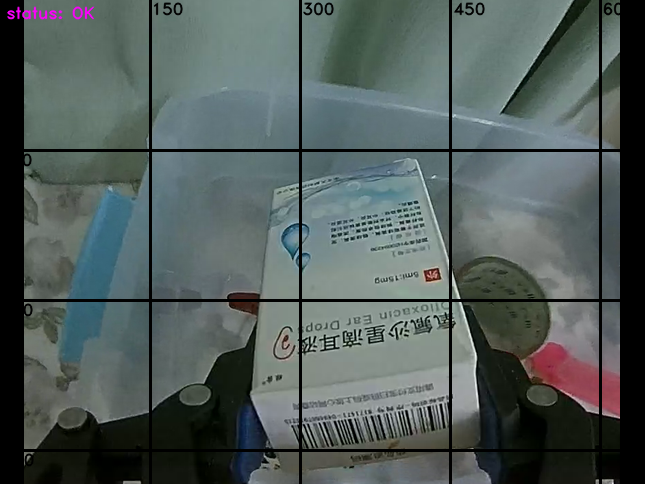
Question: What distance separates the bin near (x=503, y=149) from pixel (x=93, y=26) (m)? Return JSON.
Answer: {"result_m": 0.279}

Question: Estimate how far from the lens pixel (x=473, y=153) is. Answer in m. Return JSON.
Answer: {"result_m": 0.246}

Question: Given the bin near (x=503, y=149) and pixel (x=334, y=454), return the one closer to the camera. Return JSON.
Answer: {"result": "pixel (x=334, y=454)"}

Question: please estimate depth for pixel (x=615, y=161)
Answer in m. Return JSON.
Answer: {"result_m": 0.234}

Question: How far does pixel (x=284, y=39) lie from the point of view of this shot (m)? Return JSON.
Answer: {"result_m": 0.244}

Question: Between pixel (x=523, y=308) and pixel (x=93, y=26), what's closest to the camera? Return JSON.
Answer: {"result": "pixel (x=93, y=26)"}

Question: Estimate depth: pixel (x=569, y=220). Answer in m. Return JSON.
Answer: {"result_m": 0.277}

